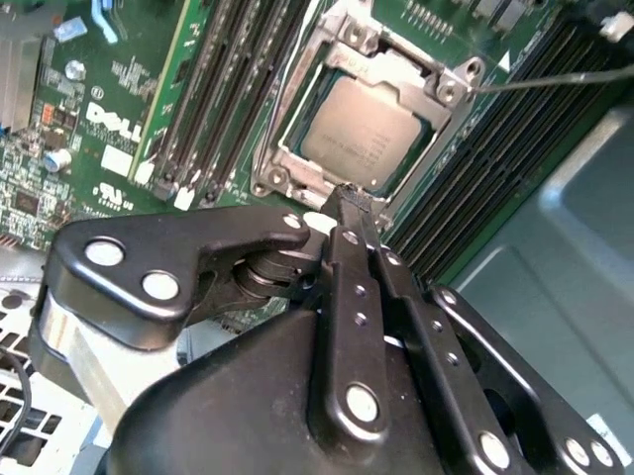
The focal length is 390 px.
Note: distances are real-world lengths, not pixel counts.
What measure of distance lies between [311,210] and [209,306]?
0.344 feet

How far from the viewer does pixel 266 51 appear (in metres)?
0.158

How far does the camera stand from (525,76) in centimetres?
16.3

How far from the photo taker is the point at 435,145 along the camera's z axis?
17.9 cm

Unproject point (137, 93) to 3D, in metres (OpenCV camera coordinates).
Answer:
(-0.078, -0.062, 0.170)

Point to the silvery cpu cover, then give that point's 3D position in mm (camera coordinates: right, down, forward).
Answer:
(361, 131), at (19, -45, 169)

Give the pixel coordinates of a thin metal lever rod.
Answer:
[555,78]

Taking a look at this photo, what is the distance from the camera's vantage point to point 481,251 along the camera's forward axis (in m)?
0.208

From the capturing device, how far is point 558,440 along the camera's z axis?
8.1cm

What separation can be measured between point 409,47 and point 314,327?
0.408ft

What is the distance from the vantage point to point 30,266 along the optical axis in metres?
0.237

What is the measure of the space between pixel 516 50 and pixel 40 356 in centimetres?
18.9

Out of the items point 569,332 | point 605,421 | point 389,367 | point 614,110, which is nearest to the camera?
point 389,367

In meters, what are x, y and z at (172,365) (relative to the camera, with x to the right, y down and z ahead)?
(-0.026, 0.023, 0.070)

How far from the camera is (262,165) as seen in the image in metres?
0.183

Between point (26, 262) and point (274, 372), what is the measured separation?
23.8 centimetres

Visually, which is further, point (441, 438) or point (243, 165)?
point (243, 165)

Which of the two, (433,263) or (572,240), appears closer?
(572,240)

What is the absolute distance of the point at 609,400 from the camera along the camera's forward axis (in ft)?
0.402
